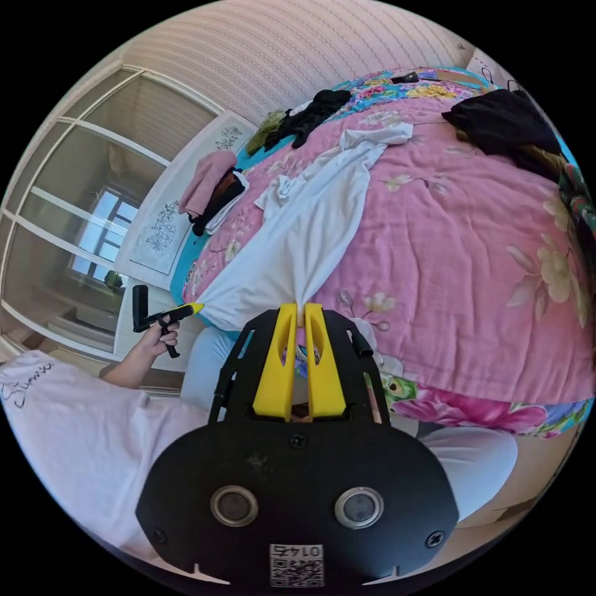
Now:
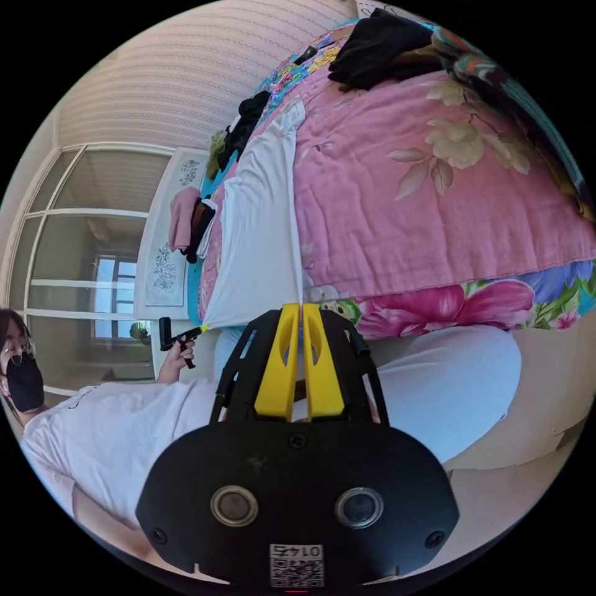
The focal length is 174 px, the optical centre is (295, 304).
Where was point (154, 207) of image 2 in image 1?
[179, 159]
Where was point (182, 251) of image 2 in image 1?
[191, 218]
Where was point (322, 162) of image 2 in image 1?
[430, 205]
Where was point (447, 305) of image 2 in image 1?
[494, 414]
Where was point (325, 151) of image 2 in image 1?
[435, 193]
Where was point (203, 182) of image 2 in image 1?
[239, 154]
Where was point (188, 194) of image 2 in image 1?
[224, 158]
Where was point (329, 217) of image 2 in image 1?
[428, 279]
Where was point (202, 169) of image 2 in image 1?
[243, 140]
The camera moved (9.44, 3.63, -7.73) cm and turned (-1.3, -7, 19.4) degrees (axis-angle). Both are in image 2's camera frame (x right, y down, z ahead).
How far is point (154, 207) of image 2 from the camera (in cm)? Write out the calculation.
Match in image 1: (179, 159)
Lens distortion: too large to triangulate
Depth: about 98.9 cm
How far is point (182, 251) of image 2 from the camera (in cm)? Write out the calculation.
Match in image 1: (191, 218)
Lens distortion: too large to triangulate
Depth: about 69.0 cm
